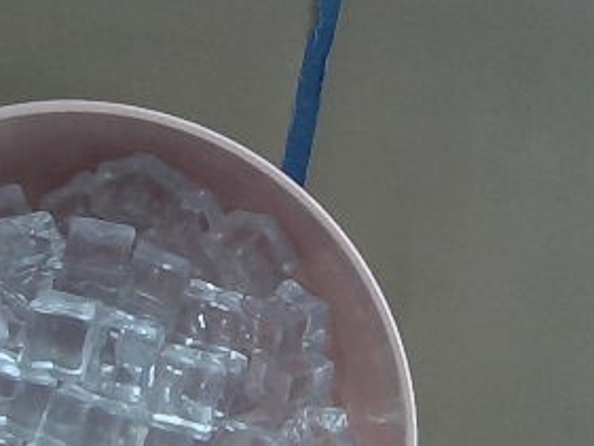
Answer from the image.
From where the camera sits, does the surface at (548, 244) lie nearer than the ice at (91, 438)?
no
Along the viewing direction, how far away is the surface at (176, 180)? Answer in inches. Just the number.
13.2
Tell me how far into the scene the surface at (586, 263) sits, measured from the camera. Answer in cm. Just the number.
38.5
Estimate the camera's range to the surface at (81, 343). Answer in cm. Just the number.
31.8
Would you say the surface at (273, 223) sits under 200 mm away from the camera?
no
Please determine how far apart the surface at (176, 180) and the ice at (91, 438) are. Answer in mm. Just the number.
91
